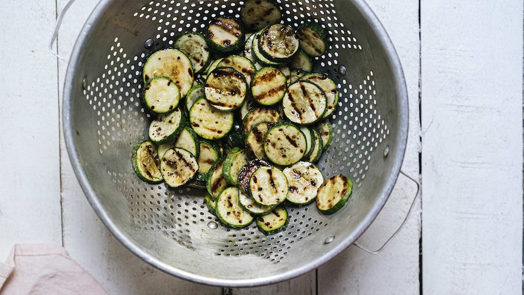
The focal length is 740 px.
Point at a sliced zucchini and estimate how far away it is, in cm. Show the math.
Pixel: (171, 68)
Opposite edges: (148, 58), (194, 78)
Size in pixels = sqrt((194 - 148)^2 + (78 - 58)^2) = 50 px
Real size ≈ 4.7 cm
Depth = focal length * real size / size in pixels = 740 * 4.7 / 50 = 69.6 cm
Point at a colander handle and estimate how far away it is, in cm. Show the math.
Pixel: (400, 225)
Opposite edges: (372, 253), (419, 183)
Size in pixels = sqrt((419 - 372)^2 + (253 - 183)^2) = 84 px
Real size ≈ 7.5 cm
Depth = focal length * real size / size in pixels = 740 * 7.5 / 84 = 66.1 cm
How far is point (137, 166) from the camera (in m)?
0.688
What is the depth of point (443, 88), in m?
0.750
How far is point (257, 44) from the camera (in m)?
0.701
